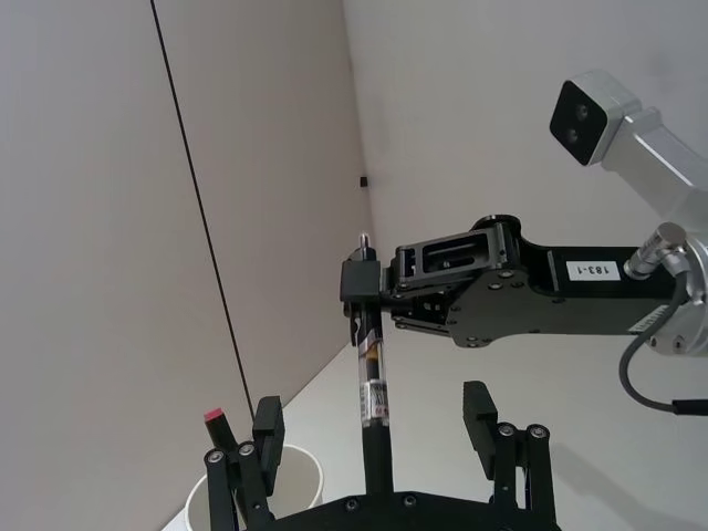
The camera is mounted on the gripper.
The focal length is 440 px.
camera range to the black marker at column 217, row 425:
0.299 metres
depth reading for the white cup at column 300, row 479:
0.304 metres
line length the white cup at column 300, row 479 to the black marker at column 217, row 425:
0.070 metres
